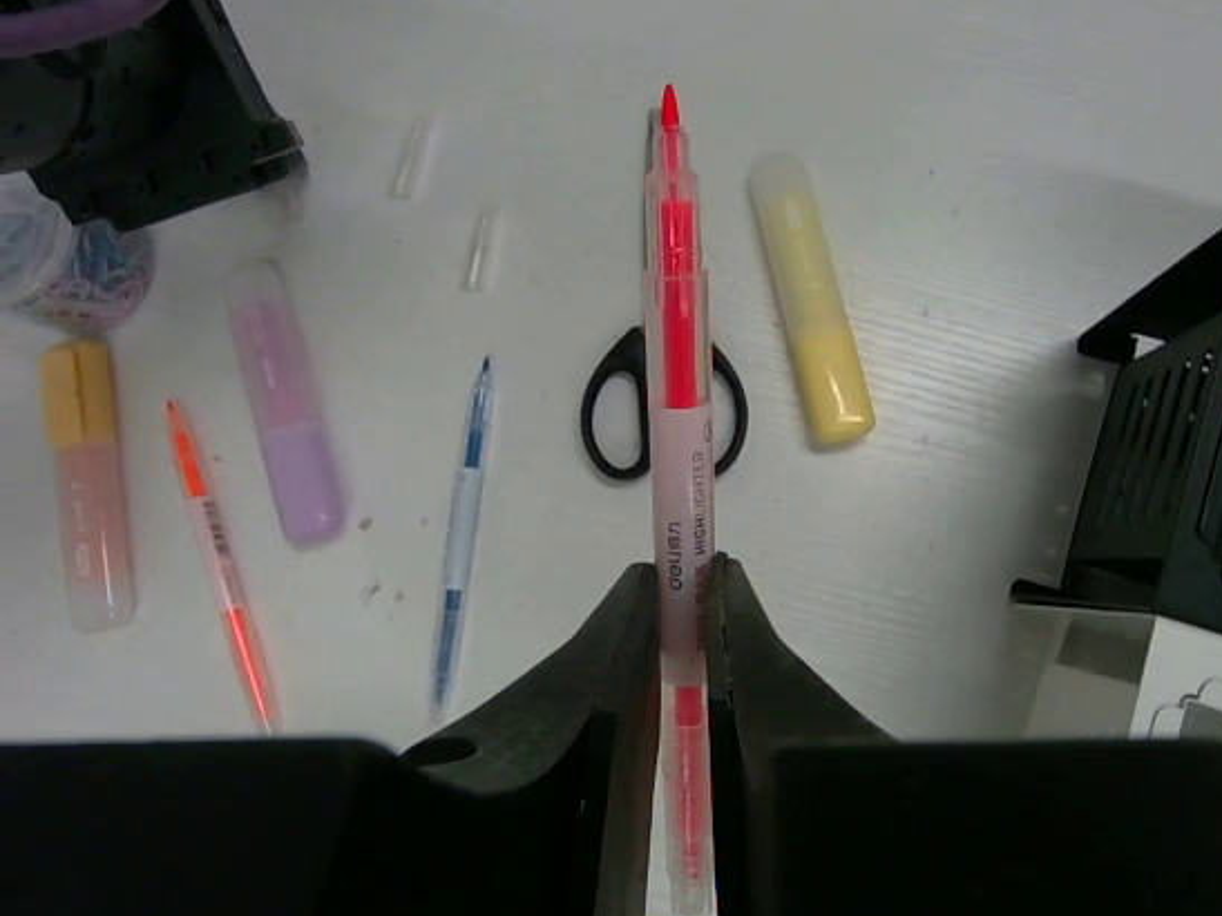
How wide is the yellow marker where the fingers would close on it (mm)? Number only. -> 25
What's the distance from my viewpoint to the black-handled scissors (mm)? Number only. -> 355
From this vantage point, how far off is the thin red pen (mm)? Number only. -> 128
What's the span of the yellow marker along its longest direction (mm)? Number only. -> 124
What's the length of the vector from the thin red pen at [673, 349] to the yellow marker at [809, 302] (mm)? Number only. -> 223
